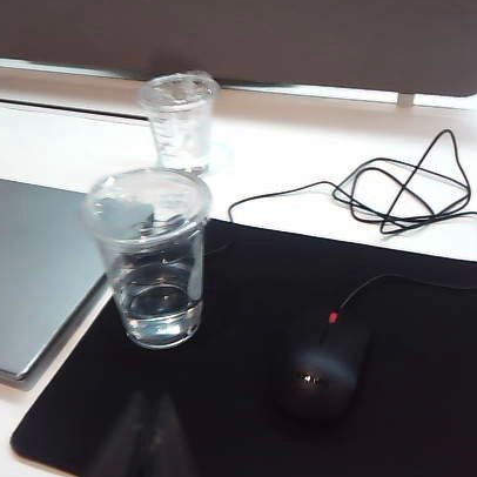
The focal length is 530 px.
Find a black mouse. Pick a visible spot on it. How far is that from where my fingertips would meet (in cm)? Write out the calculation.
Where the fingertips would meet: pixel (154, 417), depth ≈ 9.6 cm
Black mouse: pixel (316, 373), depth ≈ 36.4 cm
Forward = object depth - fingertip depth = 36.4 - 9.6 = 26.8 cm
Right of the fingertips ≈ 8.5 cm
Down from the fingertips ≈ 7.4 cm
Distance = √(forward² + right² + down²) = √(26.8² + 8.5² + 7.4²) = 29.1 cm
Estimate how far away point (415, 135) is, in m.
0.695
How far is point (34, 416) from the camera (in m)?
0.385
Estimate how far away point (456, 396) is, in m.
0.372
